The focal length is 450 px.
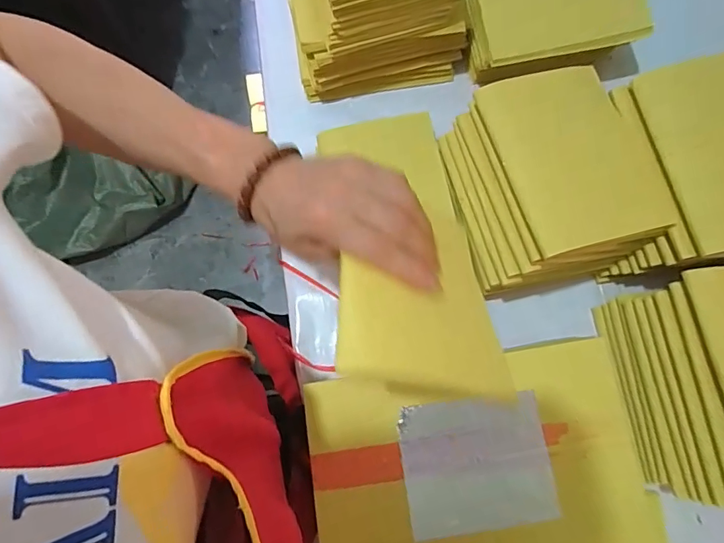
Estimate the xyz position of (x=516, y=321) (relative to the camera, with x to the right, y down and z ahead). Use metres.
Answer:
(0.152, 0.049, 0.446)

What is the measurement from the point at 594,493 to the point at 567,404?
0.061 metres

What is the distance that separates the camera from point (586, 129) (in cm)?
36.6

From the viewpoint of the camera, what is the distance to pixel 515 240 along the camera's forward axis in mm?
368

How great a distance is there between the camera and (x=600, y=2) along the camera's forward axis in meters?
0.641

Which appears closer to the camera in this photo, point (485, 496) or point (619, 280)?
point (485, 496)

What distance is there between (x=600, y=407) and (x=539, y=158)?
0.195m

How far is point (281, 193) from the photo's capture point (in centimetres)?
28.4

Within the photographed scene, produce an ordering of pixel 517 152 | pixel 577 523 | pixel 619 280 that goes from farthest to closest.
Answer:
1. pixel 619 280
2. pixel 517 152
3. pixel 577 523

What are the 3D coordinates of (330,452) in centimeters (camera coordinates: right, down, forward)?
(-2.3, 13.2, 32.8)

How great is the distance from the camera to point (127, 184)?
130.0 cm

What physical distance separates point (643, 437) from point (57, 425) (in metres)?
0.433

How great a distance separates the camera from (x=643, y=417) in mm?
395

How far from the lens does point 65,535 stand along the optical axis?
5.70 inches

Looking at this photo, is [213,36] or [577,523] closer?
[577,523]

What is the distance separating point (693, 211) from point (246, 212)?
0.330 m

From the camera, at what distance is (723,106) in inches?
14.21

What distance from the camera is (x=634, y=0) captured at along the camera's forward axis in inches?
24.77

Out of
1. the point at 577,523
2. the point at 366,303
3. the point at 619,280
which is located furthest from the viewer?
the point at 619,280

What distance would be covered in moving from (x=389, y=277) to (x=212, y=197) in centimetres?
128.1

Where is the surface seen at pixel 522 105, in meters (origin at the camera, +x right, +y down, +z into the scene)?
(0.133, -0.137, 0.374)

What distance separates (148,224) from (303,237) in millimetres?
1285

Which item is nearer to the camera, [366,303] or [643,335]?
[366,303]
